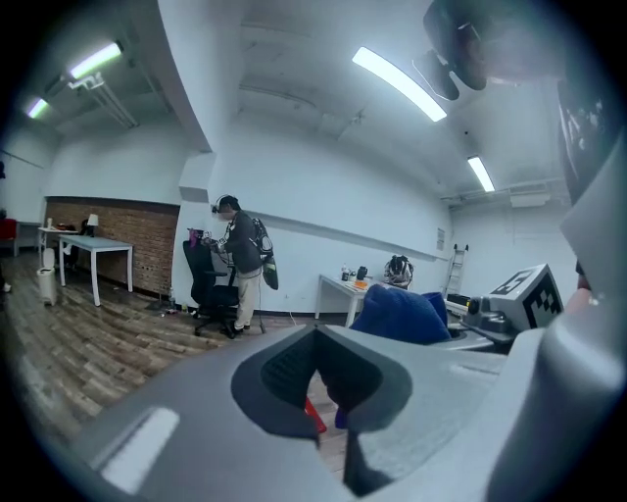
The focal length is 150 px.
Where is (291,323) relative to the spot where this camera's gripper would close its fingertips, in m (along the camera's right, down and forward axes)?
(-0.358, 0.960, 1.874)

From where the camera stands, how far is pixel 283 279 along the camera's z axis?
2.130 metres

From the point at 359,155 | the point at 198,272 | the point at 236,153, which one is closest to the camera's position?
the point at 198,272

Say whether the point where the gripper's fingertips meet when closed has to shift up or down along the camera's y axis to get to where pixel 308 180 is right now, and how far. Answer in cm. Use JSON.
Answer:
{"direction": "up", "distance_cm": 110.2}

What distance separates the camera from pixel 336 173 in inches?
85.31

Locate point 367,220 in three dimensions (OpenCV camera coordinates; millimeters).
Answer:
(879, -547, 2394)

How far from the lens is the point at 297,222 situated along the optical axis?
2150 millimetres

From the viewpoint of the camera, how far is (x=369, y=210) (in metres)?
2.396

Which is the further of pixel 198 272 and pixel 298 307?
pixel 298 307

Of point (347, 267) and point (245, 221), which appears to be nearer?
point (245, 221)

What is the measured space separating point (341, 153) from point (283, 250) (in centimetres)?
184.9

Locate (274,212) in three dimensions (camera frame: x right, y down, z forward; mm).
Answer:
(-556, -544, 1923)

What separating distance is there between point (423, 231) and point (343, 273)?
2.390 meters

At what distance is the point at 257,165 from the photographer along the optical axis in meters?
1.795

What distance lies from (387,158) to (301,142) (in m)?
1.685

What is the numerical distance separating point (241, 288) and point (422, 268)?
361.4cm

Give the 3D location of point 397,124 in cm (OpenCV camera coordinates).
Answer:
(122.2, -193.3, 163.6)

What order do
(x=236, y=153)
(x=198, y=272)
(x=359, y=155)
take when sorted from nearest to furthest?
(x=198, y=272) < (x=236, y=153) < (x=359, y=155)

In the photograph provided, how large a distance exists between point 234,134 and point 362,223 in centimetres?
241.0

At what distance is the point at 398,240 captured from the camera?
2.643 meters

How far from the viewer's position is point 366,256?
2.576 meters

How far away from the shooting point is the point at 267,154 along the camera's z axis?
5.995ft

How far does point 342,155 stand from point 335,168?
299 millimetres

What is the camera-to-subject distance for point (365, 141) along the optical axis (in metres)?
2.141

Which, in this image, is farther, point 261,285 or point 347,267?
point 347,267

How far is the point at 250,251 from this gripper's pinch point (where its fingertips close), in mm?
1437

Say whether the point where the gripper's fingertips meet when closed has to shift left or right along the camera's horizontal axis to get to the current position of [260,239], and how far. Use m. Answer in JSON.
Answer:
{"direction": "left", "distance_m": 0.595}
